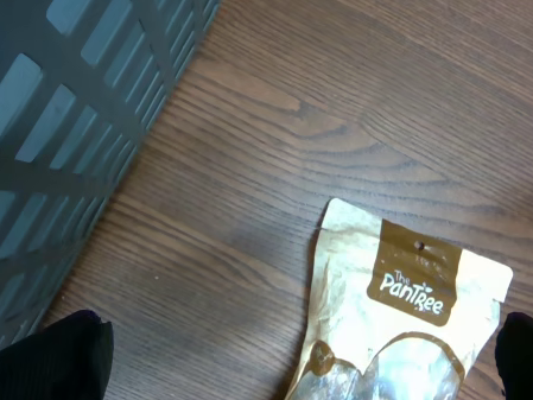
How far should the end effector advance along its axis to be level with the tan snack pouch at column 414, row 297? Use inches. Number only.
5.8

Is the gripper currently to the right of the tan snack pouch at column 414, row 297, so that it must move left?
no

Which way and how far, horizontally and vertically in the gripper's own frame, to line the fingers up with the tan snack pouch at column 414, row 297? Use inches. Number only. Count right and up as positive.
(3.5, -4.5)

